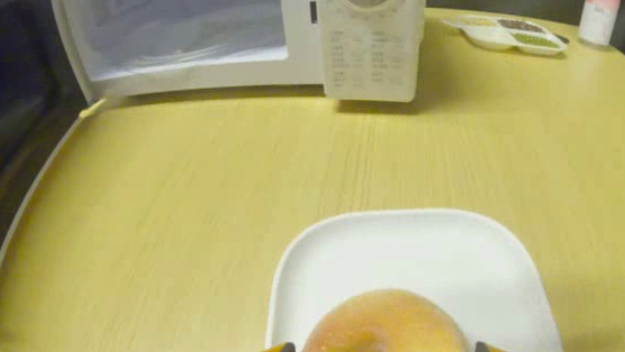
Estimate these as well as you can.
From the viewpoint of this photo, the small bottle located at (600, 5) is 37.7 centimetres away.
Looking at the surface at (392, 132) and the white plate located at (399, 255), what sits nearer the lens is the white plate located at (399, 255).
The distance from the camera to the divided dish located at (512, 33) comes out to 44.1 centimetres.
